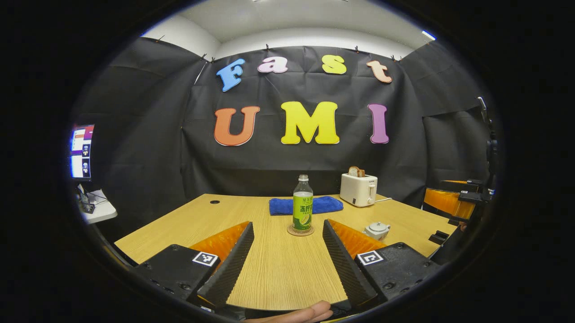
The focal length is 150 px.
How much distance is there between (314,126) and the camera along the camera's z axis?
2.537 ft

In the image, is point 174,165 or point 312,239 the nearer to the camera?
point 312,239

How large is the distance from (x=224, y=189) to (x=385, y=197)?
3.210 feet

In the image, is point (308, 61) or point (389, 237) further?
point (308, 61)

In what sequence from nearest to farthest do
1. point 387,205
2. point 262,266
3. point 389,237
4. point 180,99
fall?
point 262,266 < point 389,237 < point 387,205 < point 180,99

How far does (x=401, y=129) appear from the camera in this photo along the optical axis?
0.721 metres

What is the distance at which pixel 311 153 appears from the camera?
78.2 centimetres

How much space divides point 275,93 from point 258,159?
0.467m

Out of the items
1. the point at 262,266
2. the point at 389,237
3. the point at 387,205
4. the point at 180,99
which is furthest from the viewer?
the point at 180,99

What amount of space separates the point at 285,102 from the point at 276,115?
0.349 ft

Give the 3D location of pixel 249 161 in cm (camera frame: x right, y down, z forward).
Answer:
(-21.5, -2.2, 78.9)

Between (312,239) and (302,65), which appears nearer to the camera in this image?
(312,239)

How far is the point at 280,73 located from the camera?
764mm

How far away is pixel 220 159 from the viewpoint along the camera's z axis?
790 millimetres

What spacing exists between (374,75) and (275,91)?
75.6 centimetres

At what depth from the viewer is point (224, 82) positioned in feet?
2.586

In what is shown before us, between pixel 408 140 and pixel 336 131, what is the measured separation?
21.59 inches

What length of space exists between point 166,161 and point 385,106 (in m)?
1.453

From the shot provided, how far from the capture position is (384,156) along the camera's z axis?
2.519 ft

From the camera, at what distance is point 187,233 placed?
1.026 feet

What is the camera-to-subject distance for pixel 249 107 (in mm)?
783

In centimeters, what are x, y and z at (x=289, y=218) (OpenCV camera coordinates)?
(1.1, 23.0, 50.7)

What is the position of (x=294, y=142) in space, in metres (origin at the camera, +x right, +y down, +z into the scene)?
(0.038, -0.142, 0.781)
